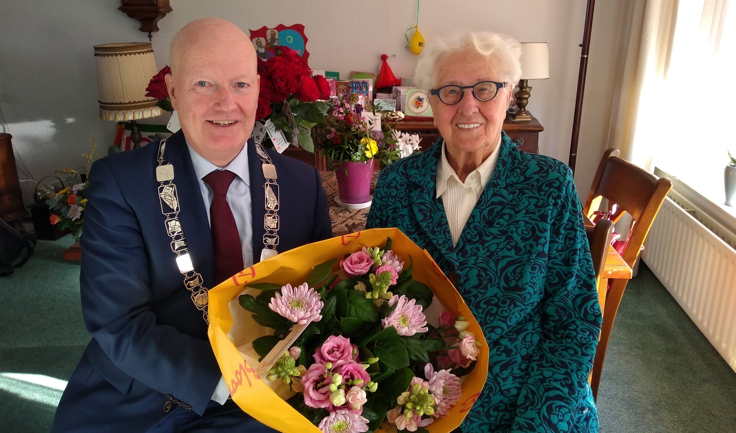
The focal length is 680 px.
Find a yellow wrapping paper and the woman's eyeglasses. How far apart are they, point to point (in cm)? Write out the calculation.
Yellow wrapping paper: pixel (296, 275), depth ≈ 107.3 cm
Woman's eyeglasses: pixel (458, 92), depth ≈ 124.3 cm
Offset in the image plane ≈ 42.3 cm
Depth offset = 124.3 - 107.3 = 17.0 cm
Distance = sqrt(offset in the image plane^2 + depth offset^2) = sqrt(42.3^2 + 17.0^2) = 45.6 cm
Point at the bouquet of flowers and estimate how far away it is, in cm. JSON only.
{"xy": [351, 337], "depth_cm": 101.5}
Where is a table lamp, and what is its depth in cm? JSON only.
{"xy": [126, 84], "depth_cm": 253.9}
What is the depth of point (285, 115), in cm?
148.6
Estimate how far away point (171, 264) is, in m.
1.169
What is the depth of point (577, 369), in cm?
113.5
